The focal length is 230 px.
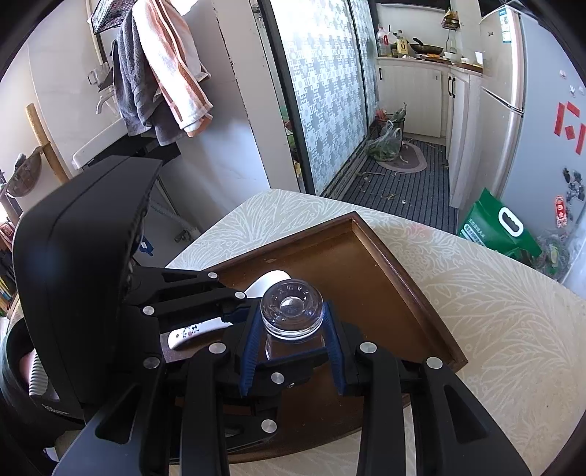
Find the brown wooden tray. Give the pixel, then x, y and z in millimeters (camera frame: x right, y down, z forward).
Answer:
(348, 256), at (54, 9, 212)

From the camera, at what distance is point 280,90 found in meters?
0.61

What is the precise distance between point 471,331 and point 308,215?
22.8cm

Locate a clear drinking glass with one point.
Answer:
(292, 305)

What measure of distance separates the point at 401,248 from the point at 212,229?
24.6 centimetres

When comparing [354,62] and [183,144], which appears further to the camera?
[354,62]

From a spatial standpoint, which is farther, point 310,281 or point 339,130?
point 339,130

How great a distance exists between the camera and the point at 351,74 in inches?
39.37

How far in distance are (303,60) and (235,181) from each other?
21.24 inches

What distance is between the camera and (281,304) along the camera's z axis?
0.12 m

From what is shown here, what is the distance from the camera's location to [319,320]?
0.11m

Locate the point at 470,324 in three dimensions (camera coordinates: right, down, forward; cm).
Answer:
(15.8, 6.9, 14.4)

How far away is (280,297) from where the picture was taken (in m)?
0.12

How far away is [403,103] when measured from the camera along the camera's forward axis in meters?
1.38

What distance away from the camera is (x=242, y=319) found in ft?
0.48

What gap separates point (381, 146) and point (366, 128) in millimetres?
200

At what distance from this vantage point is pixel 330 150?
1.01 metres

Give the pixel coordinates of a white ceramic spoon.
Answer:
(269, 280)

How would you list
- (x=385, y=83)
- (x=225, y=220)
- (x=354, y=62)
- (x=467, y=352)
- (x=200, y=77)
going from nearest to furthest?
(x=467, y=352) → (x=225, y=220) → (x=200, y=77) → (x=354, y=62) → (x=385, y=83)

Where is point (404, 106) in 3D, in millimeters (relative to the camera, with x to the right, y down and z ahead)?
(827, -1034, 1259)
